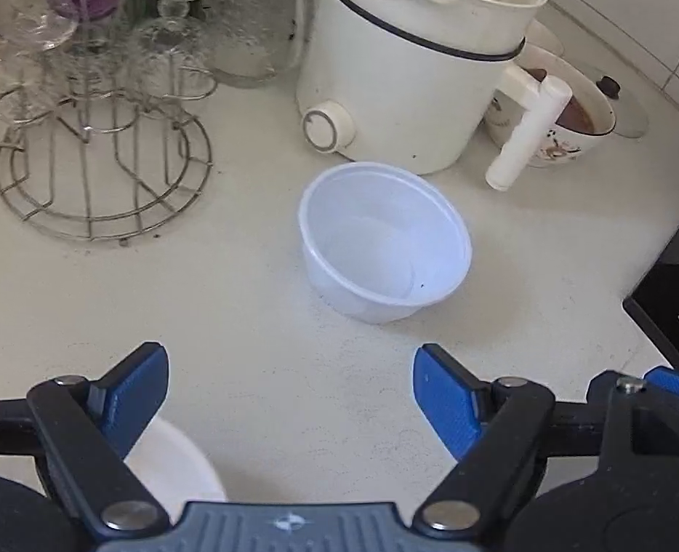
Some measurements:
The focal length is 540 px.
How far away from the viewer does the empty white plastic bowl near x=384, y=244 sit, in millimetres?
Roughly 400 mm.

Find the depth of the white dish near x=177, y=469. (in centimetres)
Roughly 24.5 cm.

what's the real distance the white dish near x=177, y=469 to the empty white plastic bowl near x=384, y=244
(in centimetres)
Roughly 22.4 cm.

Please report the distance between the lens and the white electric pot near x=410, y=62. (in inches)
Roughly 13.8 in.

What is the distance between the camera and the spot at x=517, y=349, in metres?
Roughly 0.378 m.

